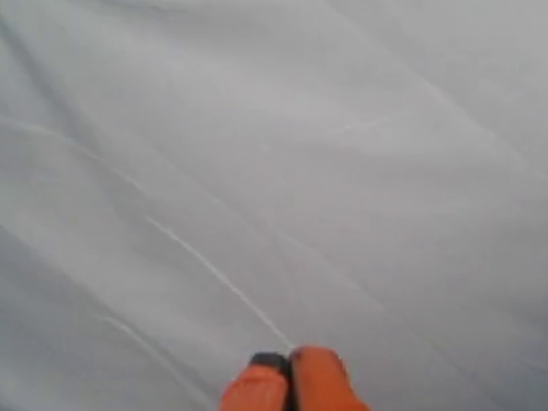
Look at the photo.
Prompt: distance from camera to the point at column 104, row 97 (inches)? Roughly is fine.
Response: It's roughly 34 in from the lens.

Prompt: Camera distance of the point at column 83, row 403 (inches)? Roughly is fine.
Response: Approximately 39 in.

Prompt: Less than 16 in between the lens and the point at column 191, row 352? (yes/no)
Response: No.

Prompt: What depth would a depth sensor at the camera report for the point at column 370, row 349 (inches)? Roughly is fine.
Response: Somewhere near 33 in.

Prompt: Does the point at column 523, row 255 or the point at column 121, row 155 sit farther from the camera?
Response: The point at column 121, row 155 is more distant.

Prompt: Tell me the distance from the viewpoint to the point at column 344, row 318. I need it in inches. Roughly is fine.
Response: The point at column 344, row 318 sits about 33 in away.

